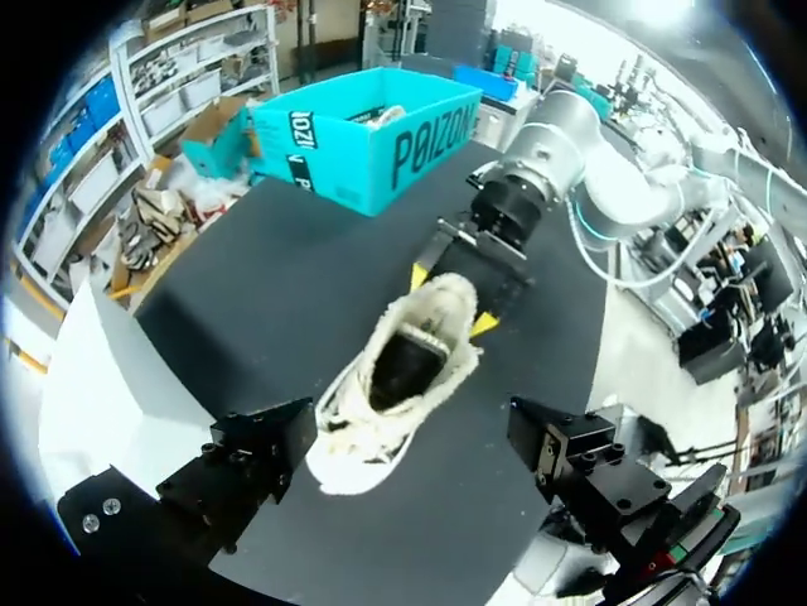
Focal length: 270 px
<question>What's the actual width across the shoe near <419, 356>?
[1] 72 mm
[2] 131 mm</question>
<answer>1</answer>
